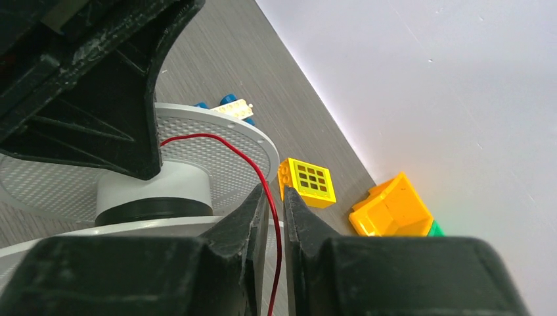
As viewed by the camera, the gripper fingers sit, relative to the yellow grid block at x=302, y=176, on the left.
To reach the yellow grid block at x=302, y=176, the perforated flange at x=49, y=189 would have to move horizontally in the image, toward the right.
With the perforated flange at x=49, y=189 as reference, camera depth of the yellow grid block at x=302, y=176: farther.
